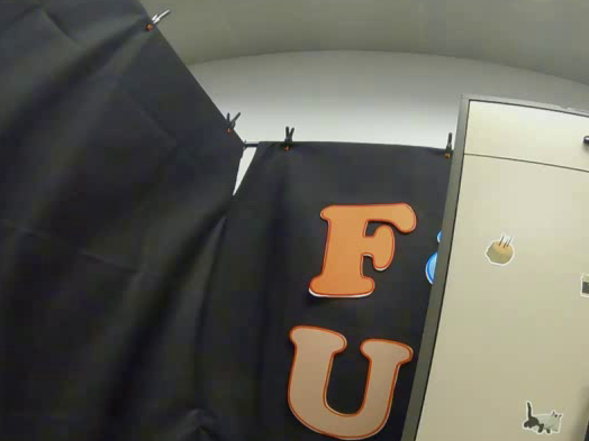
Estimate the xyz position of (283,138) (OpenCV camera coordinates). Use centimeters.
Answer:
(-5.4, -36.2, 137.7)

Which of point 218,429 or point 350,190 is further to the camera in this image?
point 350,190

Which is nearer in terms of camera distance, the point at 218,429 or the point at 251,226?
the point at 218,429

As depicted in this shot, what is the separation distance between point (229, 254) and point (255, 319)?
21.6 cm

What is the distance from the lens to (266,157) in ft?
4.019

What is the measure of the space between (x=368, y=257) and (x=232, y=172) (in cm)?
52.6

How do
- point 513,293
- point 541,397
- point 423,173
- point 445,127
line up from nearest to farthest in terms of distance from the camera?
point 541,397 < point 513,293 < point 423,173 < point 445,127

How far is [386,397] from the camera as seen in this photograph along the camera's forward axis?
2.408 feet

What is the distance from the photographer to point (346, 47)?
2390 mm

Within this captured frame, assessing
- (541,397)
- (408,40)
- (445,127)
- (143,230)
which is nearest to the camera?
(541,397)

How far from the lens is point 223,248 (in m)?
1.005

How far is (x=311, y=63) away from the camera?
7.669 feet

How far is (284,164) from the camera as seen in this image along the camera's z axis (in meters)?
1.198

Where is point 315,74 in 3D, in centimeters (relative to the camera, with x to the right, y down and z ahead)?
(7.5, -112.5, 226.4)

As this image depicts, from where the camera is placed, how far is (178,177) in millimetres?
883

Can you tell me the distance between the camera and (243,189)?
112.9 centimetres

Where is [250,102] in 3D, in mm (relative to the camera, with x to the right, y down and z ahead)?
(-331, -892, 2286)

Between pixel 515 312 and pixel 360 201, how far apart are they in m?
0.696

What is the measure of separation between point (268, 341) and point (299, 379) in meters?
0.144

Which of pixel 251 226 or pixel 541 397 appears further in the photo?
pixel 251 226

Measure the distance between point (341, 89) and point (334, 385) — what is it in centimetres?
193.6

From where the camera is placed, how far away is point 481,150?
51.1cm

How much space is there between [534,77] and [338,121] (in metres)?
1.328
